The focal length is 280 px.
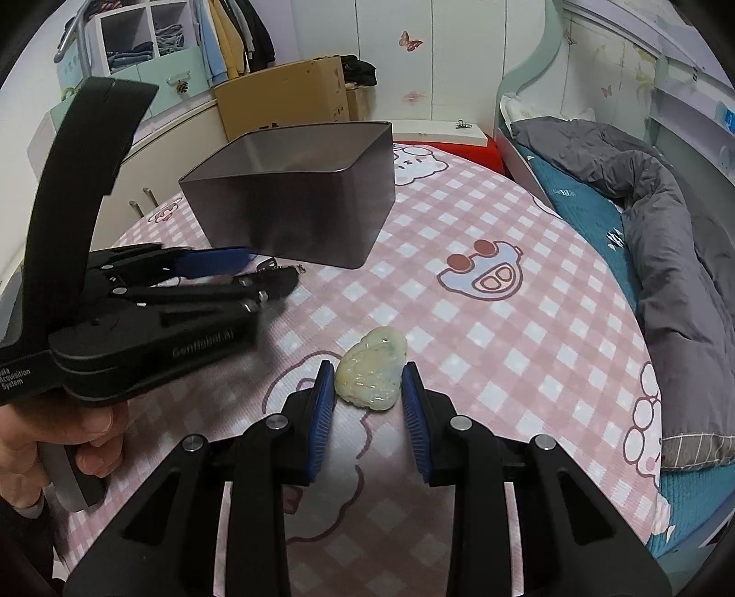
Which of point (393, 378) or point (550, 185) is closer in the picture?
point (393, 378)

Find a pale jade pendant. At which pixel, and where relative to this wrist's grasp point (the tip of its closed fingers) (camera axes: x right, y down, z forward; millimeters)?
(372, 377), offset (2, -2, -8)

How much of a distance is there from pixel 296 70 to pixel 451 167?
2.744ft

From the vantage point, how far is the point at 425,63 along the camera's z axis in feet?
3.652

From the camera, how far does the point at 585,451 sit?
9.2 centimetres

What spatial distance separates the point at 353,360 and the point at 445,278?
80 millimetres

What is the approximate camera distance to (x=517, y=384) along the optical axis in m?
0.121

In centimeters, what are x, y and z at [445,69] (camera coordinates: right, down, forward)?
(42.7, -124.3, 111.7)

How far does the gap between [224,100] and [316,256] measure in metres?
1.075

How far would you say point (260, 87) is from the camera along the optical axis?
74.9 centimetres

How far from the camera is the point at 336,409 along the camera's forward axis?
12.4 cm

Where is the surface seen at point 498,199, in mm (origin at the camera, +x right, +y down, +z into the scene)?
(115, -86, 219)

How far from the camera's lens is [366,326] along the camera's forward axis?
15.2 centimetres

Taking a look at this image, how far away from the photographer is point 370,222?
176 mm

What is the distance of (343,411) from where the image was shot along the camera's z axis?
123mm

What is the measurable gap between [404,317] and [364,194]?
74 millimetres

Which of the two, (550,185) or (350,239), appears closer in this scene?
(350,239)

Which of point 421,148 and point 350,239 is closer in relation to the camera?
point 350,239

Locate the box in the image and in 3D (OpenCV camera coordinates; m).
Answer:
[299, 202], at (-0.038, -0.054, 0.151)
